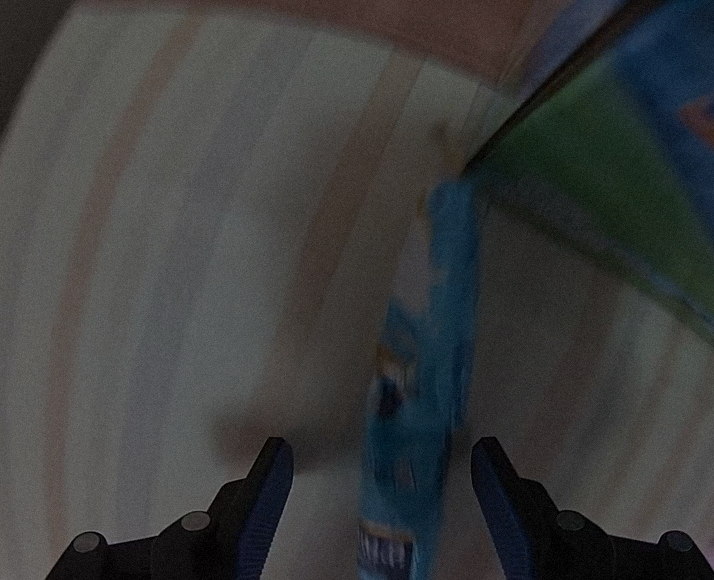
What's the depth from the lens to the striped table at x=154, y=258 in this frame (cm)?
10.8 centimeters
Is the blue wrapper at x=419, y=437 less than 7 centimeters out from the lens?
No
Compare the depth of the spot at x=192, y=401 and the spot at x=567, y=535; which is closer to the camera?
The spot at x=567, y=535
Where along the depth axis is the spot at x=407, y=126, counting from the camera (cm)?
10.9 centimeters
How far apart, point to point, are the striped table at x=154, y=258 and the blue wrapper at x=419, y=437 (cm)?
9.1 centimeters
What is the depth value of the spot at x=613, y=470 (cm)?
11.7 centimeters
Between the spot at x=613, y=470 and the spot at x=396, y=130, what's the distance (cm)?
14.6 centimeters
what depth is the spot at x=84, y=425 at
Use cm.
10.9 centimeters
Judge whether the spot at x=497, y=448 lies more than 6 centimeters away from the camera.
Yes
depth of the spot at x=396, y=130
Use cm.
10.9 centimeters
